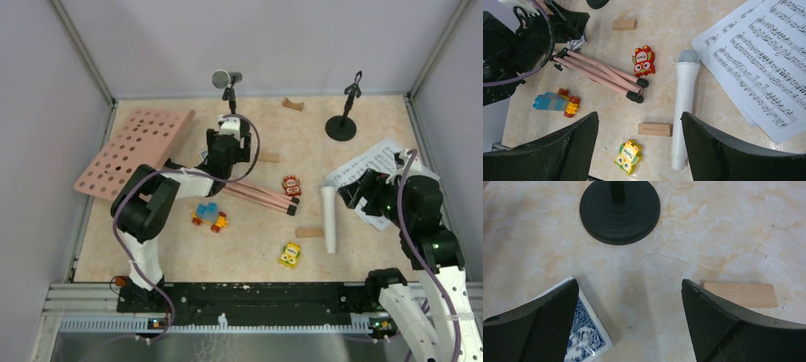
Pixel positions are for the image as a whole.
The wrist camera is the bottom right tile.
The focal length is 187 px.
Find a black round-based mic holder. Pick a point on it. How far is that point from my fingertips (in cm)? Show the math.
Where the fingertips would meet: at (630, 284), depth ~ 14.9 cm
Black round-based mic holder: at (619, 208), depth ~ 24.0 cm
Ahead = object depth - fingertip depth = 24.0 - 14.9 = 9.1 cm
Right of the fingertips ~ -1.3 cm
Down from the fingertips ~ -8.6 cm
Straight-line distance = sqrt(ahead**2 + right**2 + down**2) = sqrt(9.1**2 + (-1.3)**2 + (-8.6)**2) = 12.6 cm
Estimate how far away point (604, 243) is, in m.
0.243
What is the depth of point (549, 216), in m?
0.261
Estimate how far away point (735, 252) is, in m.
0.232
